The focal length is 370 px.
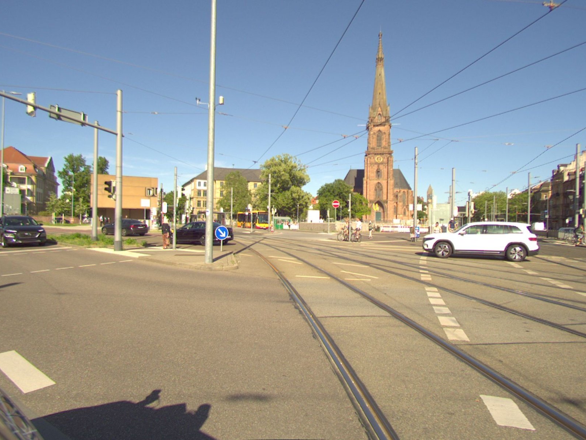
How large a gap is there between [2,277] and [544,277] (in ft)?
48.9

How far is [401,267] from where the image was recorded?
12.4 m

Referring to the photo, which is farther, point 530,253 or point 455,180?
point 455,180

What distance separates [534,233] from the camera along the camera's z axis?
15.3m

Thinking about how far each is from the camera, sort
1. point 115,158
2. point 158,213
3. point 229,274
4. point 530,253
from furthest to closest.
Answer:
point 158,213 → point 115,158 → point 530,253 → point 229,274

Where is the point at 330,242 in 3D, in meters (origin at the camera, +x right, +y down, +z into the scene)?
(2.97, 1.70, 28.89)

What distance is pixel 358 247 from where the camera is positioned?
23576 mm

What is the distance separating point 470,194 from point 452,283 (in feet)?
96.1

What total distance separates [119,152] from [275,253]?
8.54 meters

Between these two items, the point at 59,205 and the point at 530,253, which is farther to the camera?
the point at 59,205

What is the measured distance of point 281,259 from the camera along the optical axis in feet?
48.1

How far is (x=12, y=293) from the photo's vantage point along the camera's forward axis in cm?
764

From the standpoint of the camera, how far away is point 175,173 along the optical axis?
40910 millimetres

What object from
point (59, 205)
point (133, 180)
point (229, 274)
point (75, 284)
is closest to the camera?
point (75, 284)

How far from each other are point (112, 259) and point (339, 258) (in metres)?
9.09

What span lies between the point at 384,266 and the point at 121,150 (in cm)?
1280

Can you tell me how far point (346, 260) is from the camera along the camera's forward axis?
14.7m

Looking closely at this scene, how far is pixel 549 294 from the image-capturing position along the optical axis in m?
7.80

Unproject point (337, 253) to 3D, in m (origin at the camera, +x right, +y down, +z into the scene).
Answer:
(2.16, 1.61, 17.89)

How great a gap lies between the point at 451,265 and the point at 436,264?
1.73ft

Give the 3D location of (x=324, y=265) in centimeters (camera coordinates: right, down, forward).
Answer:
(110, 153, 1257)

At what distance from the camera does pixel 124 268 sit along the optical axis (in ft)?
37.9

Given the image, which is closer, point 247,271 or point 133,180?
point 247,271
